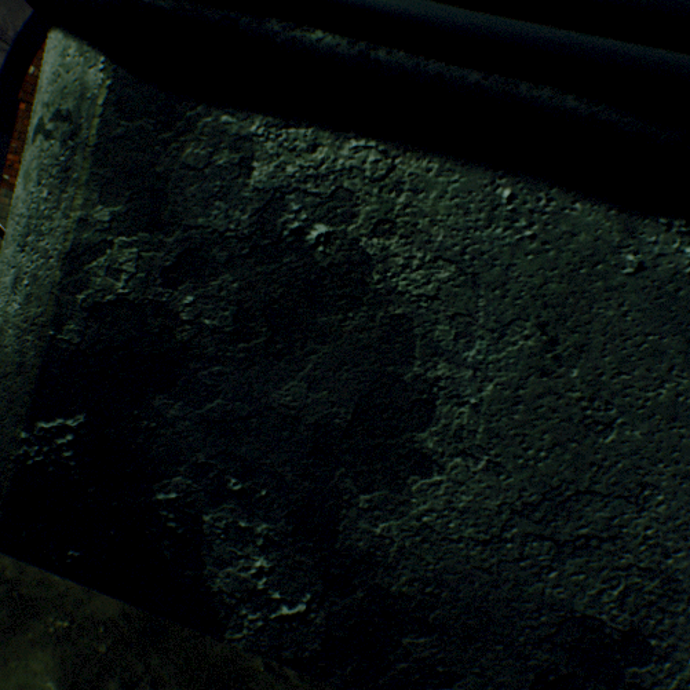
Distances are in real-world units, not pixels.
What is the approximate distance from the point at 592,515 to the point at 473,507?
0.18 metres

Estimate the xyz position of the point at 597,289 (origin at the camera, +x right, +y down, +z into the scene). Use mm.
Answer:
(394, -86, 658)

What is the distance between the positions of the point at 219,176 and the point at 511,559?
31.5 inches

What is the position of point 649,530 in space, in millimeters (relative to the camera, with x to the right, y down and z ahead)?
(468, 284, 656)

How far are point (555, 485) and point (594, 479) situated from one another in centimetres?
6

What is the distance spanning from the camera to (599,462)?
0.67 m

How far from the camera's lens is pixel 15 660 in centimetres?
70

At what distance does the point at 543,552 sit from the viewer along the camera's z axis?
70cm

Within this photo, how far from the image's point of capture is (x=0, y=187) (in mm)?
5907

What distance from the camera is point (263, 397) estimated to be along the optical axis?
769 mm

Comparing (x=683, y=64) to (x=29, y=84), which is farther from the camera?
(x=29, y=84)

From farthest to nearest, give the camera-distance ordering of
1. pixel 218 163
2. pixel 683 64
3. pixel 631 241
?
pixel 218 163, pixel 631 241, pixel 683 64

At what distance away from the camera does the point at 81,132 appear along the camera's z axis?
79 cm

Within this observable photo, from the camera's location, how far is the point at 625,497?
663 mm

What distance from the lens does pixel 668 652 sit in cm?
66

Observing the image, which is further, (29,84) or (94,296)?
(29,84)

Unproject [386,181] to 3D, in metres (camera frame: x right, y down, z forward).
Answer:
(0.07, -0.27, 0.70)

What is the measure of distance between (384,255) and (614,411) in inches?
17.1

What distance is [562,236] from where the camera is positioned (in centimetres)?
66

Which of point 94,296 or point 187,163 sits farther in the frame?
point 94,296

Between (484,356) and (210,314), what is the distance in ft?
1.53

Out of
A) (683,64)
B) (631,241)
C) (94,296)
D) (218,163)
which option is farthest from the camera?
(94,296)

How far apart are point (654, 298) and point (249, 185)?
668 mm
